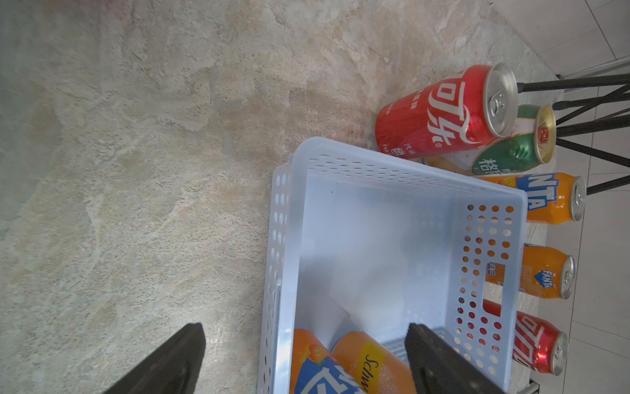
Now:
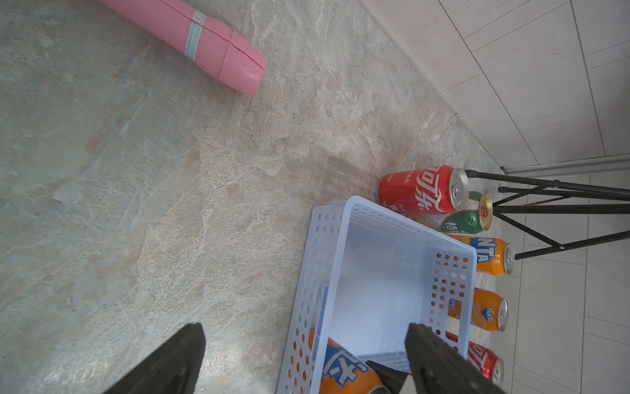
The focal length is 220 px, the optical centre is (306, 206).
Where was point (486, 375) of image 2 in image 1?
[542, 356]
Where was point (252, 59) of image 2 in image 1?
out of view
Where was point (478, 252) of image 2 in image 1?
[530, 196]
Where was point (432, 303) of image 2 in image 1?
[464, 269]
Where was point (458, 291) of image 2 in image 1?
[500, 252]
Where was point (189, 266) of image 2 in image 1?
[82, 282]
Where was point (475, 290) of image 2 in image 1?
[525, 247]
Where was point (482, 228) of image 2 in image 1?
[540, 159]
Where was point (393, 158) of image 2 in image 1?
[395, 79]
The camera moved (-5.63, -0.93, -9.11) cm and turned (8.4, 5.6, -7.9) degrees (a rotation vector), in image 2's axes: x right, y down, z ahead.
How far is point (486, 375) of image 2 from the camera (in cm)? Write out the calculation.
Match in image 1: (542, 356)
Lens distortion: small, but non-square pixels can throw off triangulation
Estimated depth: about 35.5 cm
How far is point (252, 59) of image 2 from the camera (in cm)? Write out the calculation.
Match in image 1: out of view, so can't triangulate
Estimated depth: about 20.9 cm
